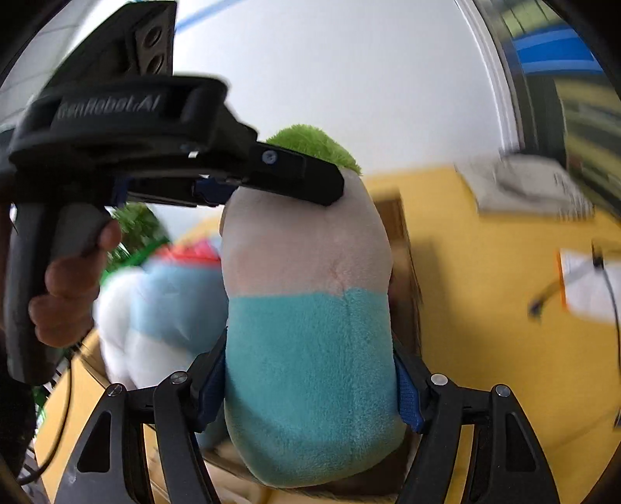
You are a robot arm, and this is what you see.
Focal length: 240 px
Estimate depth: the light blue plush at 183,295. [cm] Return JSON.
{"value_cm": 16.1}

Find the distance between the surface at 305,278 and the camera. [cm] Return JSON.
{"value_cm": 8.9}

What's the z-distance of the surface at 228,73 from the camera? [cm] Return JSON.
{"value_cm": 60.2}

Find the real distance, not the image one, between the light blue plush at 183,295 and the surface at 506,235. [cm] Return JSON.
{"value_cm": 43.0}

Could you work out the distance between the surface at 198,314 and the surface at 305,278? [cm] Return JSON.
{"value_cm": 11.2}

